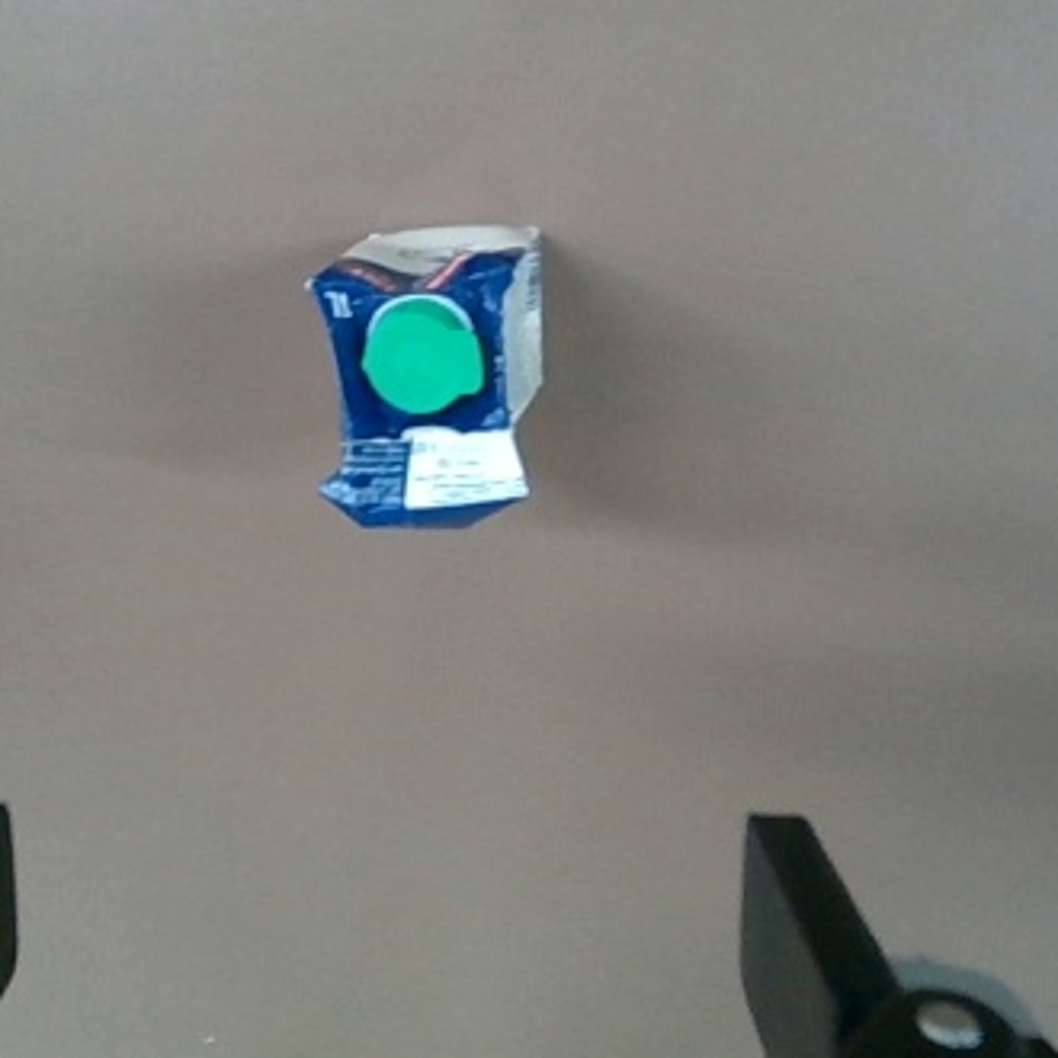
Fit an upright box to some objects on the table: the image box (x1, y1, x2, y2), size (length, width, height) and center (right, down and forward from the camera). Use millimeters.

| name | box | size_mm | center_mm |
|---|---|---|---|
| blue milk carton | [308, 228, 542, 529] | [82, 64, 204] | [-27, -67, 448] |

